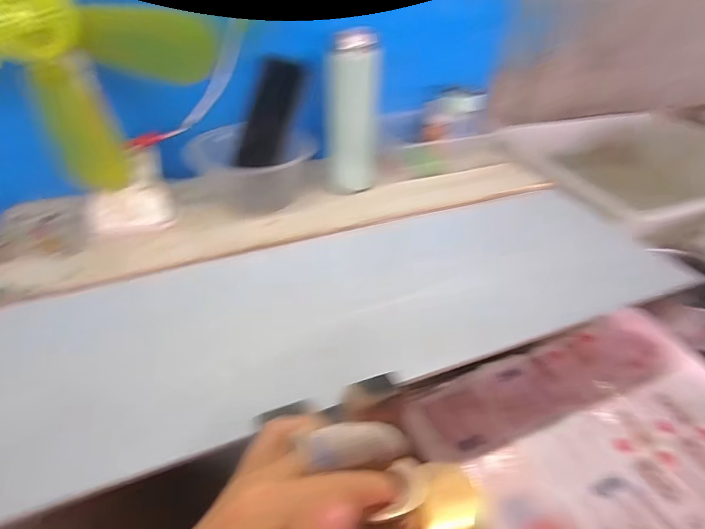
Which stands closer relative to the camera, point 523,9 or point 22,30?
point 22,30

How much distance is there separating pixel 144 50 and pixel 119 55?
0.109 ft

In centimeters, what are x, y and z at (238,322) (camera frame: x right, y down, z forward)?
(-16.2, 8.2, 56.8)

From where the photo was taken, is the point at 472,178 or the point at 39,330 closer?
the point at 39,330

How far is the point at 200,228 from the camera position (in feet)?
1.728

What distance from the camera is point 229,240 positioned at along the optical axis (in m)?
0.535

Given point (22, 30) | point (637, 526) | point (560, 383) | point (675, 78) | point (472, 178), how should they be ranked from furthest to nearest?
point (675, 78) → point (472, 178) → point (560, 383) → point (637, 526) → point (22, 30)

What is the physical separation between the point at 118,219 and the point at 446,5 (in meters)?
0.616

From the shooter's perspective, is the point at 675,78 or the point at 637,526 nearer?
the point at 637,526

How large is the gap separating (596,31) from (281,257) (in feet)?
3.006

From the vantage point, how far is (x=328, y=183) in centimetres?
62.6

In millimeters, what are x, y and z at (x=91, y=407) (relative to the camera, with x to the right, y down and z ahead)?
(-270, 148, 415)

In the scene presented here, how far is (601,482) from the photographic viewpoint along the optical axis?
41.1 centimetres

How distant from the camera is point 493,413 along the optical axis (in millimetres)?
472

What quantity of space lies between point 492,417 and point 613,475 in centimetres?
12.5

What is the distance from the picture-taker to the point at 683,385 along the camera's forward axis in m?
0.497

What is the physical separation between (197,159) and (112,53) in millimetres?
147

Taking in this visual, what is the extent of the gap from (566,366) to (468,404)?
15.2 cm

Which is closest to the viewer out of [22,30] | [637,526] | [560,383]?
[22,30]

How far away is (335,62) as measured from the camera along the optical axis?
0.518m

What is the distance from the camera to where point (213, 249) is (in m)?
0.519

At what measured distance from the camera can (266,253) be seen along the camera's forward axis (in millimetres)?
590

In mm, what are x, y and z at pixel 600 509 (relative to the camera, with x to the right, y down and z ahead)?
(240, 237, 390)
